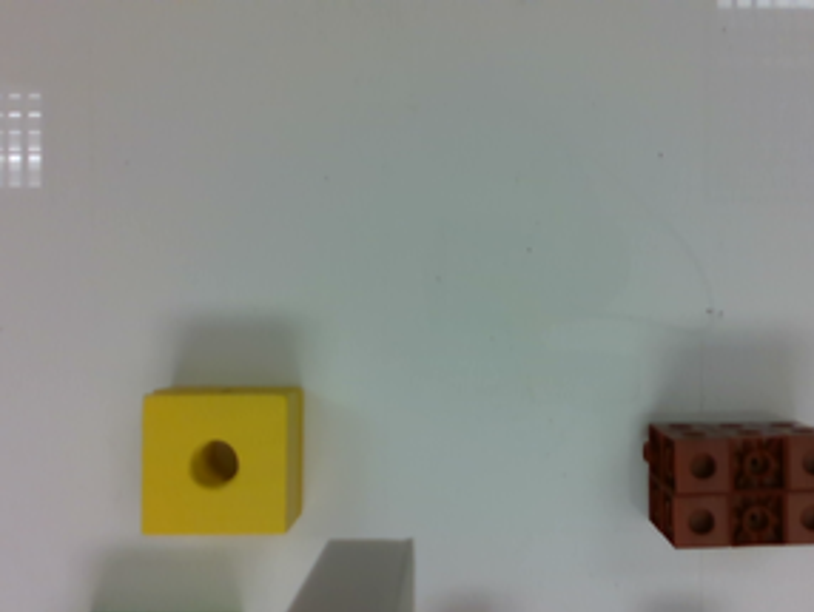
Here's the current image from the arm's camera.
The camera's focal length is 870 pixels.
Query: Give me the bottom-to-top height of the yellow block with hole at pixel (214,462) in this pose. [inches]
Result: approx. 1.2 in
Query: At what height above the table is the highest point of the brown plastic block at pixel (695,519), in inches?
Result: approx. 1.5 in
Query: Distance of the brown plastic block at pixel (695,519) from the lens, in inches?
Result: approx. 11.8 in
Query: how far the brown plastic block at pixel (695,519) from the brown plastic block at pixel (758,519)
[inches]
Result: approx. 0.8 in
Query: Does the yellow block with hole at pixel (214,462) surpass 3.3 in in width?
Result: no
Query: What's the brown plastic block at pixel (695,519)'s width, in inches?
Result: approx. 0.7 in
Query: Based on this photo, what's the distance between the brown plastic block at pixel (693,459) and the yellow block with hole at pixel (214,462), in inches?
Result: approx. 6.7 in
